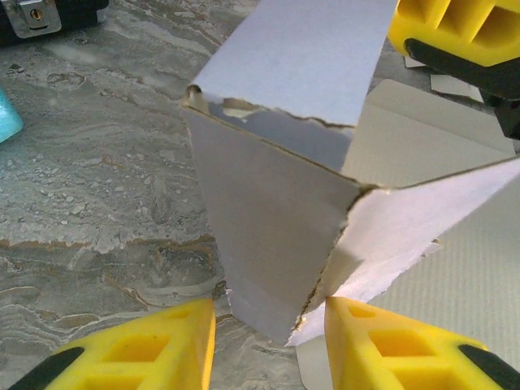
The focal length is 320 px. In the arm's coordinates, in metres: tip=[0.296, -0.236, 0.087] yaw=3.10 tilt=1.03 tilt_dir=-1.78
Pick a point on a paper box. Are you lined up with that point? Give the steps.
Paper box: at (305, 231)
Going straight down, the gripper lands at: (229, 345)
Gap right in the image ~ -0.003 m
Gap up in the image ~ 0.008 m
Image right, in the arm's axes = (cos(yaw), sin(yaw)) = (cos(3.10), sin(3.10)) = (-0.999, 0.042)
Image up, in the arm's axes = (-sin(yaw), cos(yaw)) = (-0.042, -0.999)
Move = gap right * image right + gap up * image up = -0.003 * (-0.999, 0.042) + 0.008 * (-0.042, -0.999) = (0.003, -0.008) m
Target = tip + move = (0.296, -0.236) + (0.003, -0.008) = (0.299, -0.244) m
Distance to move = sqrt(0.003**2 + (-0.008)**2) = 0.009 m
Lined up (within 0.02 m)? 0.009 < 0.02, so yes
